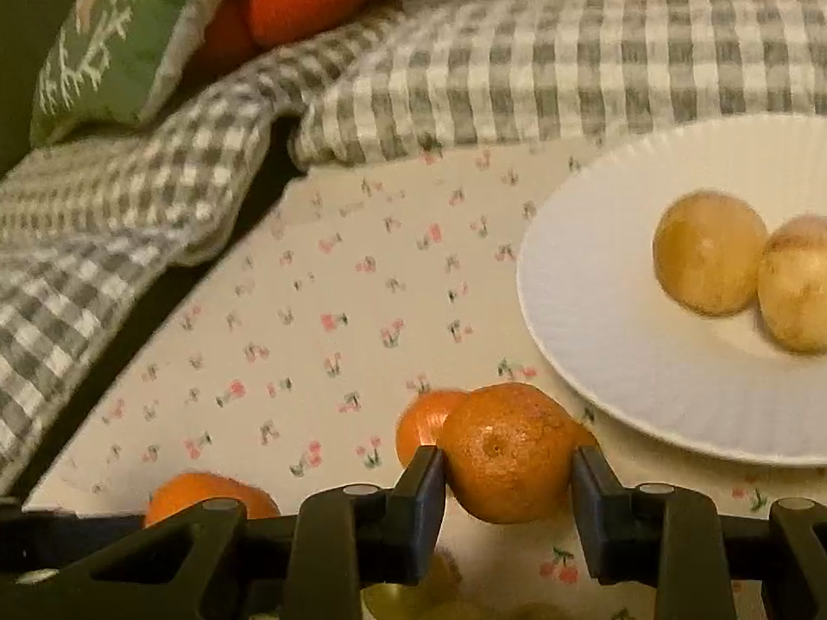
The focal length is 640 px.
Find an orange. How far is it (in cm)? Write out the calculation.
Position in the image: (509, 442)
Opposite edges: (473, 515), (543, 393)
Span in the image = sqrt((543 - 473)^2 + (515 - 393)^2) = 141 px
Real span: about 3.3 cm
Distance = focal length * real span / span in the image = 640 * 3.3 / 141 = 15.0 cm
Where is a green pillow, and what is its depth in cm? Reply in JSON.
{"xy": [130, 33], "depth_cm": 43.9}
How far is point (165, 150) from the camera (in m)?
0.440
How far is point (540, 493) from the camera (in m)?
0.139
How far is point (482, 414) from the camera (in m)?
0.145
